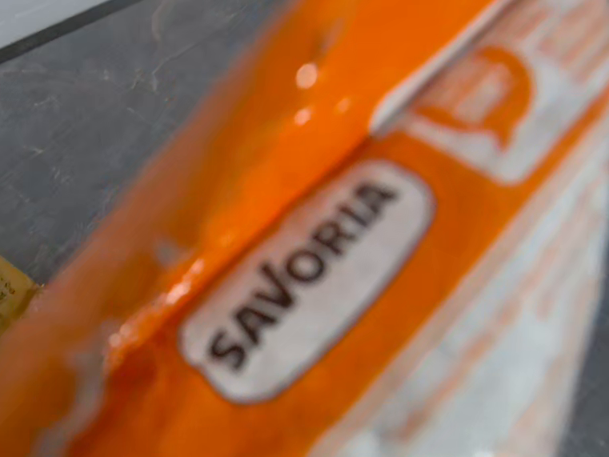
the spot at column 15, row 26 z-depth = 22 in
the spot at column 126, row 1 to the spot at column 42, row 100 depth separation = 4 in
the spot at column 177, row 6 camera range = 24 in
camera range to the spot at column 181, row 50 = 23 in
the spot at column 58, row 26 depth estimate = 23 in
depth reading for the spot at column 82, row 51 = 22 in
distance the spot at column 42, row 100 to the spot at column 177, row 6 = 7 in
